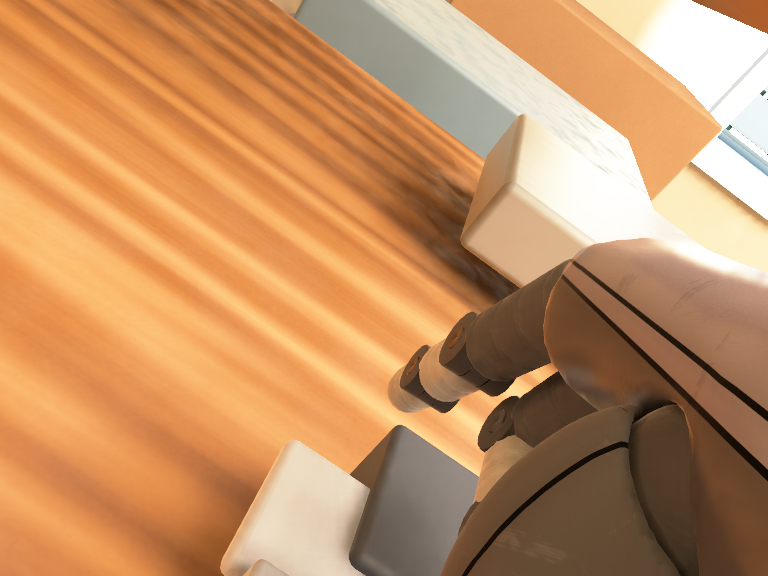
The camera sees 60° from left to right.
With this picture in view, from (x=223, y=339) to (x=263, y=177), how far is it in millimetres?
141

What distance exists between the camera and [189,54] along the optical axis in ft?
1.466

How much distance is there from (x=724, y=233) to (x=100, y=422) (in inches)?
107.16

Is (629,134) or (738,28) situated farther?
(738,28)

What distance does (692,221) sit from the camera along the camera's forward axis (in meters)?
2.547

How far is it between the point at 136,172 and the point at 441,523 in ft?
0.734

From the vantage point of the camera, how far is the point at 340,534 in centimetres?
17.3

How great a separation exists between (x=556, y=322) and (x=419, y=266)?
304 mm

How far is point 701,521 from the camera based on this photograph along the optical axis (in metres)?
0.062

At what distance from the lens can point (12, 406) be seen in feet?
0.658

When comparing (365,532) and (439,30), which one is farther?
(439,30)

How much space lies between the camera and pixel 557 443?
0.263ft

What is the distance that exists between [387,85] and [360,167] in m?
0.579

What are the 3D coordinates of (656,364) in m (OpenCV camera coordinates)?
(0.033, 0.009, 0.081)

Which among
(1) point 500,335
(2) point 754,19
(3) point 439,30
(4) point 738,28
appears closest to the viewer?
(1) point 500,335

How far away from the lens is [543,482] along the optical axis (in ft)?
0.252

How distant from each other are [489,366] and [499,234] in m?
0.238

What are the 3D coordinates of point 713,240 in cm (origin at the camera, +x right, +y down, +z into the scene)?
(126.8, -18.3, 256.1)

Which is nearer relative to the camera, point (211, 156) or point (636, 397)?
point (636, 397)

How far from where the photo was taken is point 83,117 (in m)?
0.327

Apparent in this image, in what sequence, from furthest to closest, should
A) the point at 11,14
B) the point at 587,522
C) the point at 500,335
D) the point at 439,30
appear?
the point at 439,30 → the point at 11,14 → the point at 500,335 → the point at 587,522

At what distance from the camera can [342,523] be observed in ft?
0.579

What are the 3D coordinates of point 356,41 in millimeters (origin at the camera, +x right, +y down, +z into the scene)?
(-41, -366, 988)
